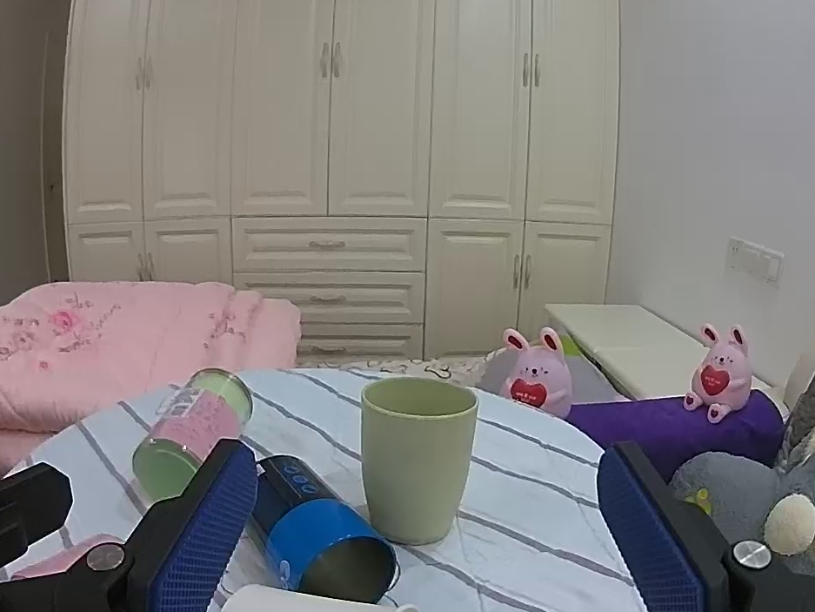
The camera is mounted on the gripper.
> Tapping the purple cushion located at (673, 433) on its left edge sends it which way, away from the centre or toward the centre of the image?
Away from the centre.
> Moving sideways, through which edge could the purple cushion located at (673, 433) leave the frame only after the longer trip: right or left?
Left.
